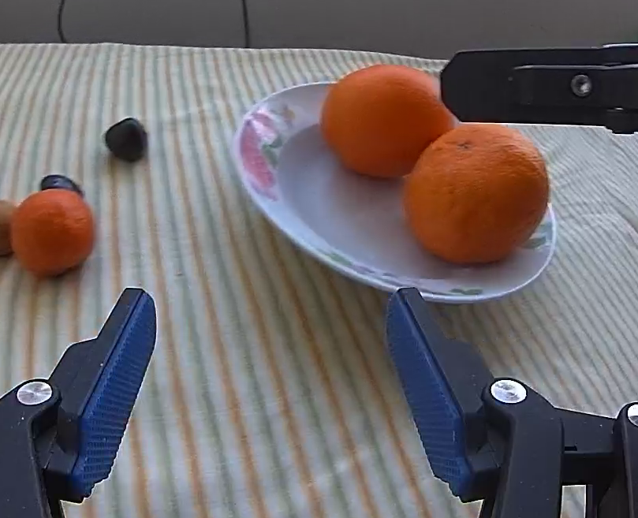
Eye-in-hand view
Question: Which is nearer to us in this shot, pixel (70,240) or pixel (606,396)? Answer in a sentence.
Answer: Pixel (70,240) and pixel (606,396) differ in depth, and the closer of them is pixel (70,240).

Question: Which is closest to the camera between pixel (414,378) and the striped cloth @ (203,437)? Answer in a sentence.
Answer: When pixel (414,378) and the striped cloth @ (203,437) are compared by distance to the camera, the closer is pixel (414,378).

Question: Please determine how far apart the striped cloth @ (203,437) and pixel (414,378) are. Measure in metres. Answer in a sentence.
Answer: A string stretched from the striped cloth @ (203,437) to pixel (414,378) would measure 0.096 meters.

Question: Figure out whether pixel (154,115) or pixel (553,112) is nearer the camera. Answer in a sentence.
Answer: Measured from the camera, the closer of pixel (553,112) and pixel (154,115) is pixel (553,112).

